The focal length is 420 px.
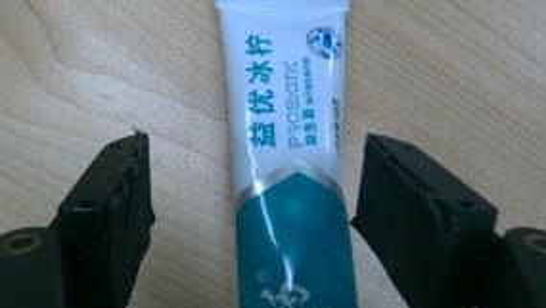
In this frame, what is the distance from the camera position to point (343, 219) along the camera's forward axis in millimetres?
123

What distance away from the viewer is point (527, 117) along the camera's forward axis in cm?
15.9

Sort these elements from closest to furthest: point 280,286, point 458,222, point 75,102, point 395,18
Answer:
point 458,222, point 280,286, point 75,102, point 395,18

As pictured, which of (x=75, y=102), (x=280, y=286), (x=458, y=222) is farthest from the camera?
(x=75, y=102)

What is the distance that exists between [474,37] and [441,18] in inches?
0.54

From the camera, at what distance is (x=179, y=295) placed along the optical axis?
0.420ft

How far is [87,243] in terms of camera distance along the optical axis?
6.6cm

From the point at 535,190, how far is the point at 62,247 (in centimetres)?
15.2

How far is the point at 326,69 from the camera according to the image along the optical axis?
13.4 cm

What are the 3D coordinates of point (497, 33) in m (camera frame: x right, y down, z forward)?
(0.083, -0.045, 0.164)

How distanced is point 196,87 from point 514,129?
113 mm

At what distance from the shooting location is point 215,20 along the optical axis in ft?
0.484

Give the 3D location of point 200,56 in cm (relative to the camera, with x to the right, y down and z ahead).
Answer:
(-2.6, -3.5, 14.4)

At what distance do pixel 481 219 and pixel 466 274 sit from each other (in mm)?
11

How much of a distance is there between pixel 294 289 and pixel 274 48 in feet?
0.239

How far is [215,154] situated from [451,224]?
0.082 meters

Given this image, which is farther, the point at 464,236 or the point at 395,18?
the point at 395,18

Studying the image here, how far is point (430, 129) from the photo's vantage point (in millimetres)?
152

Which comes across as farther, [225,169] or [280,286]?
[225,169]

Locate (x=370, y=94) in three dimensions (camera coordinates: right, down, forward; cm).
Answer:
(3.4, -2.1, 15.1)

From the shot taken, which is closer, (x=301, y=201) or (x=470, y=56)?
(x=301, y=201)

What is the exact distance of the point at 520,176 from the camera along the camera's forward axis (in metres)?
0.154

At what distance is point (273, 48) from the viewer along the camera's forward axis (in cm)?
13.3
